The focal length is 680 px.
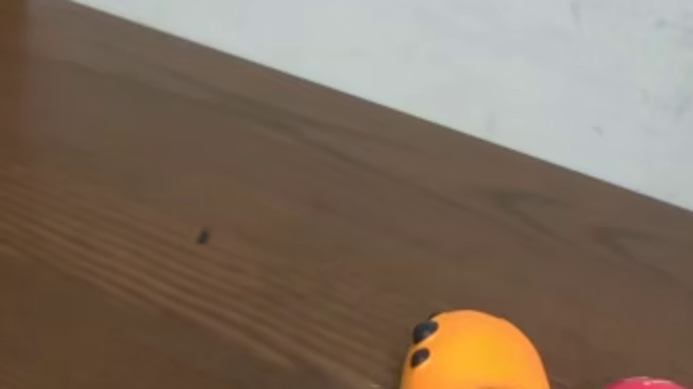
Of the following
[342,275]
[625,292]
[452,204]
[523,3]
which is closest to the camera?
[342,275]

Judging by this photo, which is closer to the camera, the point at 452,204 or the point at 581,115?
the point at 452,204

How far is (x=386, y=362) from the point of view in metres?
0.350

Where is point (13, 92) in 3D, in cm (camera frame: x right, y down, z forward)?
(-24.9, -7.6, 52.2)

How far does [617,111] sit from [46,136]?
44.5cm

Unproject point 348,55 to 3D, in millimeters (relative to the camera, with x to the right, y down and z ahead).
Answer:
(3, -126, 627)

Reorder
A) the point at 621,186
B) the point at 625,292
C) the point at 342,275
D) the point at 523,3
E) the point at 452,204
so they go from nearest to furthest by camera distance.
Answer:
the point at 342,275 → the point at 625,292 → the point at 452,204 → the point at 523,3 → the point at 621,186

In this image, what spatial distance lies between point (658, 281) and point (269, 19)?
40.6 centimetres

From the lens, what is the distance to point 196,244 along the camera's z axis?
406 millimetres

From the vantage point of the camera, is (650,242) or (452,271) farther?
(650,242)

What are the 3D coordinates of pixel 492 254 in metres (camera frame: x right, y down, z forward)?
(0.100, 0.042, 0.458)

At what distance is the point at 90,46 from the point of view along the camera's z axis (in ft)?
2.033

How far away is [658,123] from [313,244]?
32.3cm

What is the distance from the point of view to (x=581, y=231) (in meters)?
0.511

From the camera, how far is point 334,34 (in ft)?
2.044

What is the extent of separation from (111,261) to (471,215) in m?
0.254

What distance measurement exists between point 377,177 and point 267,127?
0.103 metres

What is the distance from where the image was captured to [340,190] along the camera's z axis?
0.492 m

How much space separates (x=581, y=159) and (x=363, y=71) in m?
0.212

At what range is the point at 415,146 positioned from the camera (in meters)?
0.577

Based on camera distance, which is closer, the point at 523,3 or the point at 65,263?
the point at 65,263

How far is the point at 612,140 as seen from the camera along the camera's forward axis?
0.577 metres

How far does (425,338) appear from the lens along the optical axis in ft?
0.952
